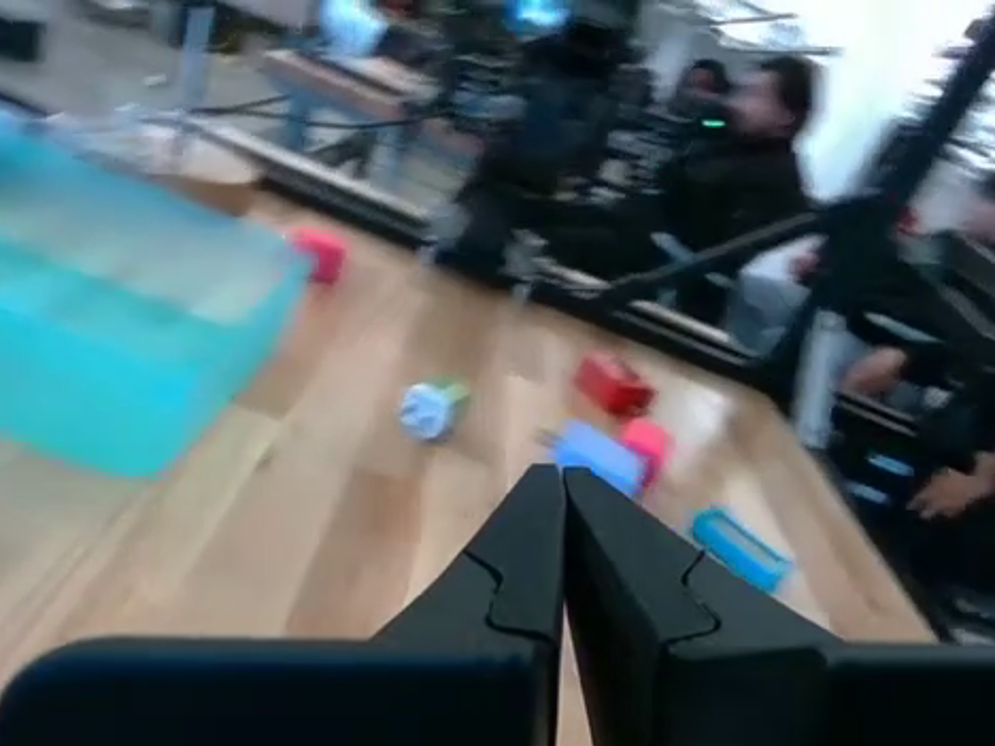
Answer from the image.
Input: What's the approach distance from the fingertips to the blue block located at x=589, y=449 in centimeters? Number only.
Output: 31.4
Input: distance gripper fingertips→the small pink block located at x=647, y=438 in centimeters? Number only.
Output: 39.9
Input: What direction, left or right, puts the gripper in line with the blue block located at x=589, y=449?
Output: right
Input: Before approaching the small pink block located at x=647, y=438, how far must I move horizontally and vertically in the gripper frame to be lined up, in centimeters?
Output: right: 9.9, down: 14.8
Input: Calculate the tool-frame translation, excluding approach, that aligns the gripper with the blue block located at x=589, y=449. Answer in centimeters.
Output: right: 5.1, down: 13.7
